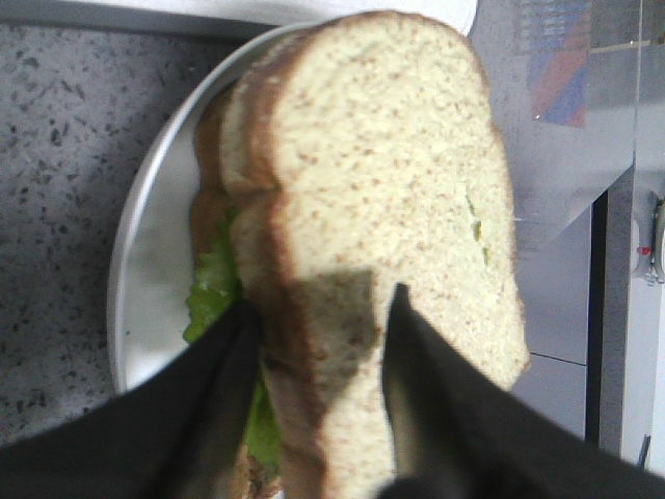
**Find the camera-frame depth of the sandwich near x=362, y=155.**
12.8 cm

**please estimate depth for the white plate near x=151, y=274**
14.3 cm

